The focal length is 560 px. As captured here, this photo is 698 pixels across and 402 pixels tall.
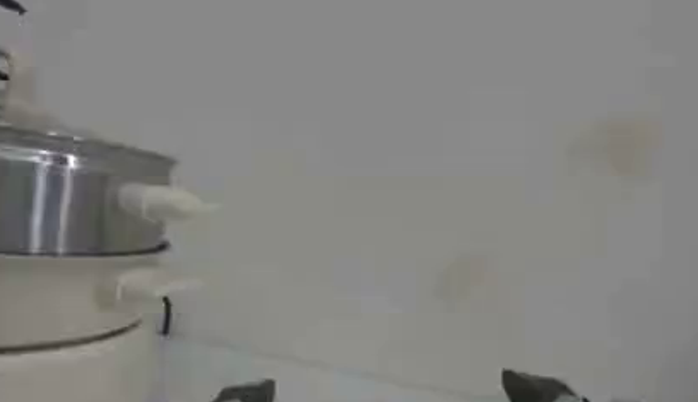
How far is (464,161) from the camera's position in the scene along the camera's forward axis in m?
0.643

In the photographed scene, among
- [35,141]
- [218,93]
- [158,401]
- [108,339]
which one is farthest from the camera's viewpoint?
[218,93]

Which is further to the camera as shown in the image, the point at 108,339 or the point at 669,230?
the point at 669,230

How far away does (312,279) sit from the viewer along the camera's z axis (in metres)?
0.678

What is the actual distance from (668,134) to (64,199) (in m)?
0.583

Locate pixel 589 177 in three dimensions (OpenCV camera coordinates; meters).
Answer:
(0.267, -0.026, 0.615)

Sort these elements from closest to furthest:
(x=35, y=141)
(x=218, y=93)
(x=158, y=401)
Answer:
(x=35, y=141) → (x=158, y=401) → (x=218, y=93)

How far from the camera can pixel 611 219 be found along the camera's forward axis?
610 mm

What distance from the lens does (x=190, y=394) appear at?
529 mm

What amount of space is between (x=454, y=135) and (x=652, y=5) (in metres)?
0.249

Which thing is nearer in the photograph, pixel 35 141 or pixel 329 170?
pixel 35 141

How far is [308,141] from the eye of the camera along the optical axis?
0.680m

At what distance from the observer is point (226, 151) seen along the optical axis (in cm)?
70.0

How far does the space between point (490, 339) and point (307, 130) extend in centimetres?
32.7

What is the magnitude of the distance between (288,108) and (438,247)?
244mm

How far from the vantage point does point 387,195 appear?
0.660 m

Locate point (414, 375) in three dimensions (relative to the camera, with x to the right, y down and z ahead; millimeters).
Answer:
(79, 209, 651)

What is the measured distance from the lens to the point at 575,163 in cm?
61.9

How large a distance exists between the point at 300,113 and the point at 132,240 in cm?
33.3

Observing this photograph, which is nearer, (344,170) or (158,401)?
(158,401)

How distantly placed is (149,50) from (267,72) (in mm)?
158

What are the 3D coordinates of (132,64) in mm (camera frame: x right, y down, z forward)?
(-272, -170, 726)

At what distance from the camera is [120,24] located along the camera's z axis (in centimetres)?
72.9
